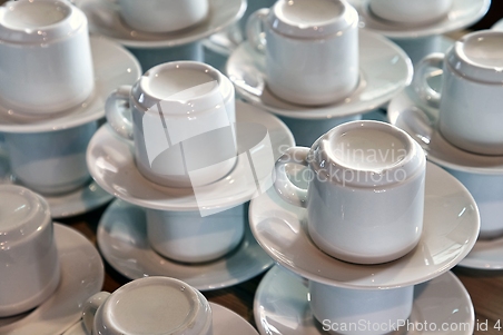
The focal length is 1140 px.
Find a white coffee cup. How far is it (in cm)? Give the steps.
Pixel: (360, 190)
Opposite edges: (314, 144), (413, 247)
Span in pixels = √((413 - 314)² + (247 - 144)²) = 143 px
Physical span ≈ 8.9 cm
Distance from the camera = focal length × physical span / span in pixels = 1140 × 8.9 / 143 = 71.0 cm
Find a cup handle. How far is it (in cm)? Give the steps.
Pixel: (284, 179)
Opposite edges: (291, 203), (292, 147)
Span in pixels = √((292 - 291)² + (203 - 147)²) = 56 px
Physical span ≈ 3.6 cm
Distance from the camera = focal length × physical span / span in pixels = 1140 × 3.6 / 56 = 73.3 cm
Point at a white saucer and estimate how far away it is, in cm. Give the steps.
Pixel: (398, 273)
Opposite edges: (263, 246), (476, 233)
Span in pixels = √((476 - 263)² + (246 - 233)²) = 213 px
Physical span ≈ 13.6 cm
Distance from the camera = focal length × physical span / span in pixels = 1140 × 13.6 / 213 = 72.8 cm
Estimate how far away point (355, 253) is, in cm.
71.0
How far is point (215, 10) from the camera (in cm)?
98.0
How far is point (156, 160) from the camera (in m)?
0.795
